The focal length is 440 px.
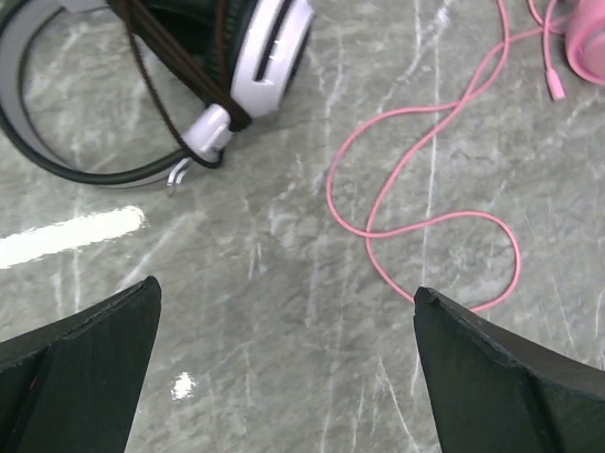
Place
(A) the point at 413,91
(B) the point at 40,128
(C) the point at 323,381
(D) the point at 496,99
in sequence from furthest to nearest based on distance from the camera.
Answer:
1. (D) the point at 496,99
2. (A) the point at 413,91
3. (C) the point at 323,381
4. (B) the point at 40,128

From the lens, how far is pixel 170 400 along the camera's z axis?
1.073 ft

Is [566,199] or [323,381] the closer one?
[323,381]

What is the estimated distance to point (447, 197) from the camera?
408mm

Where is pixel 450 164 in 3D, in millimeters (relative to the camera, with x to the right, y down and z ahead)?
(140, -58, 411)

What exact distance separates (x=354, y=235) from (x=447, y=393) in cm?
27.2

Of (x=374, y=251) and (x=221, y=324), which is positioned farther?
(x=374, y=251)

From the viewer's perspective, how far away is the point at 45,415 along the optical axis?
0.268 feet

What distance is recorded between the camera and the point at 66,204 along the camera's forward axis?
0.31 meters

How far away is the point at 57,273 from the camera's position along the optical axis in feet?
1.02

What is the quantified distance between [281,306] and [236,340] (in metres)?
0.04

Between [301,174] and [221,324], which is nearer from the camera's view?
[221,324]

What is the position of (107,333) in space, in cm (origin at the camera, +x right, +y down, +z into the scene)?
(-4.9, 2.7, 10.7)

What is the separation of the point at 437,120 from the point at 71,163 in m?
0.31

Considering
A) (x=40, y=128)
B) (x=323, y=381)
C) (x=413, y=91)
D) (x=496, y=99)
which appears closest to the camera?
(x=40, y=128)

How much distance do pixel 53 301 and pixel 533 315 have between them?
0.43 m

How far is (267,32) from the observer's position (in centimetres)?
25.9

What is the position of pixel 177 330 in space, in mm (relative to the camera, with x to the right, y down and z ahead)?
(-96, 80, 331)

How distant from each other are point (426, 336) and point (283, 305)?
0.24 metres

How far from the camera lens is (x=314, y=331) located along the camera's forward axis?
14.29 inches

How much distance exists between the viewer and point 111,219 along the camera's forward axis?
323mm

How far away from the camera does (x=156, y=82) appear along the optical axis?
0.34 m

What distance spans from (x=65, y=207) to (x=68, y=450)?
261 millimetres
